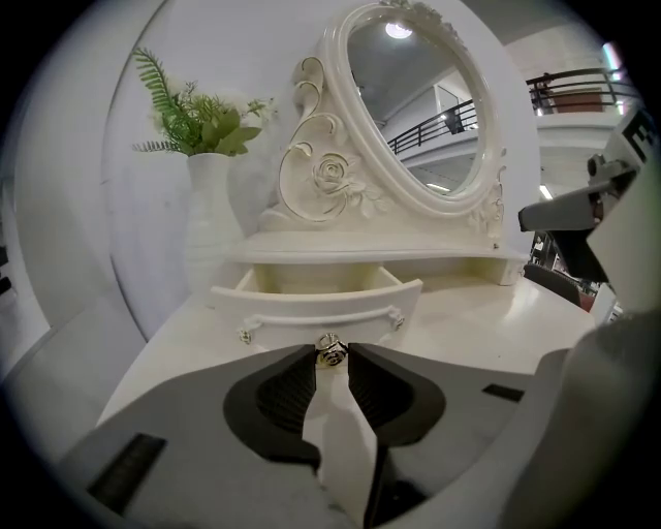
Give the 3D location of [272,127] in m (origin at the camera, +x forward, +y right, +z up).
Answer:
(0.206, -0.101, 0.235)

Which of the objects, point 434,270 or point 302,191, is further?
point 434,270

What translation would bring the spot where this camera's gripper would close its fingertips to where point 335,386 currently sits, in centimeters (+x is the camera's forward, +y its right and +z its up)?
(1.6, -0.4, -6.4)

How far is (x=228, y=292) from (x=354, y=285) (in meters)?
0.132

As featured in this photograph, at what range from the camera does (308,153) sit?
0.719ft

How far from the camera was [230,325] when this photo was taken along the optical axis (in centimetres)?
10.6

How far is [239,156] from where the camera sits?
20.8 cm

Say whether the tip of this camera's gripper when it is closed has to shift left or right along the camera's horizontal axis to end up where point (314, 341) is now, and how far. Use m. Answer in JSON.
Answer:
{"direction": "left", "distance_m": 0.020}

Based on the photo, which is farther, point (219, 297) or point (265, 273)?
point (265, 273)

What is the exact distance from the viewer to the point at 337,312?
0.103 metres

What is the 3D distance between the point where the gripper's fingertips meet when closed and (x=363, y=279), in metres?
0.086

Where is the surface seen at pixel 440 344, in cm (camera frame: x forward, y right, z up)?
(15.9, 13.7, -10.0)

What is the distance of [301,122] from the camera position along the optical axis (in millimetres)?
198

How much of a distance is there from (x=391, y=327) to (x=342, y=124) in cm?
29.6

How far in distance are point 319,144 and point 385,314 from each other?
0.875 ft

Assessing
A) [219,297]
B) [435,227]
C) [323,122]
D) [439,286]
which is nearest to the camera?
[219,297]

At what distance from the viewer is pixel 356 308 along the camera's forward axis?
10.4 cm

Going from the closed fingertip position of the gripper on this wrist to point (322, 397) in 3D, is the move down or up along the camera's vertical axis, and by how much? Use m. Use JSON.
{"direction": "down", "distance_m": 0.058}

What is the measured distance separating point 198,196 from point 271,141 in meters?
0.161

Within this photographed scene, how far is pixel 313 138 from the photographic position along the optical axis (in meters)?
0.213

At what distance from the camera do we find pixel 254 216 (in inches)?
9.91

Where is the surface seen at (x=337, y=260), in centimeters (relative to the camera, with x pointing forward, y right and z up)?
(14.5, 0.6, 0.4)

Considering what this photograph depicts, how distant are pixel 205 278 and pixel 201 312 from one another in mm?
56

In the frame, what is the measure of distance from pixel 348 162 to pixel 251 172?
0.171m

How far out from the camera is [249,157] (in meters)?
0.219

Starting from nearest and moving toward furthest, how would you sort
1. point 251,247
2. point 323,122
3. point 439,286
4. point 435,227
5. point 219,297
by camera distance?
point 219,297 → point 251,247 → point 323,122 → point 439,286 → point 435,227

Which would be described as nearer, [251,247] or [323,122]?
[251,247]
